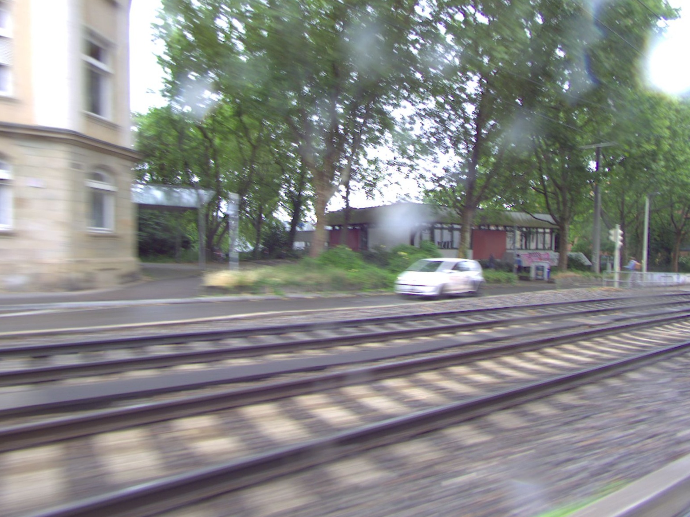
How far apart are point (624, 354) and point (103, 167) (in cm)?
1556

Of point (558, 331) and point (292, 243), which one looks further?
point (292, 243)

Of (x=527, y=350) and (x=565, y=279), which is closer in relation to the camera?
(x=527, y=350)

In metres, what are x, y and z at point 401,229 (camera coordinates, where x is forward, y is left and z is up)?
(35.04, -4.48, 2.19)

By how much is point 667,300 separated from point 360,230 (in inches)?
993

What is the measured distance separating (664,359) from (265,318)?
732 cm

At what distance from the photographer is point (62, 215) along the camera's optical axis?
13050 mm

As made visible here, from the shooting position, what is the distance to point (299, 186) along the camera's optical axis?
38.2 metres

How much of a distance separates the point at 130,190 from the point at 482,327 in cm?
1314

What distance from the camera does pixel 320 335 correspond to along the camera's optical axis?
8619 millimetres

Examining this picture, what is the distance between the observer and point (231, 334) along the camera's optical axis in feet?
25.9

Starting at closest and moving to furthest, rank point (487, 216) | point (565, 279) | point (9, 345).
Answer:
point (9, 345) → point (565, 279) → point (487, 216)

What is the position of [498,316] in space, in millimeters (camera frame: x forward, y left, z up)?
(12252, -4168, -1532)

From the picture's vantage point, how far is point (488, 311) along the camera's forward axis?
13.0 metres

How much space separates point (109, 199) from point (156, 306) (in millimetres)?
5529

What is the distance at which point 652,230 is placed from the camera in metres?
49.6

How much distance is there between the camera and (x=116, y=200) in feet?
50.0

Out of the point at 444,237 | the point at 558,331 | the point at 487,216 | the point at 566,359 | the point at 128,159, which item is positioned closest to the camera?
the point at 566,359

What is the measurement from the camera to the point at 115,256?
50.0 feet

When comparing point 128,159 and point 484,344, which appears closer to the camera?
point 484,344

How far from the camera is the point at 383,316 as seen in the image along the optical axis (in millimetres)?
10186

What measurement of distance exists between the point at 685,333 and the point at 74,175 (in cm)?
1703

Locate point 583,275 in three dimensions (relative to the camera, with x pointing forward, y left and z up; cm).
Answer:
(3219, -1690, -115)
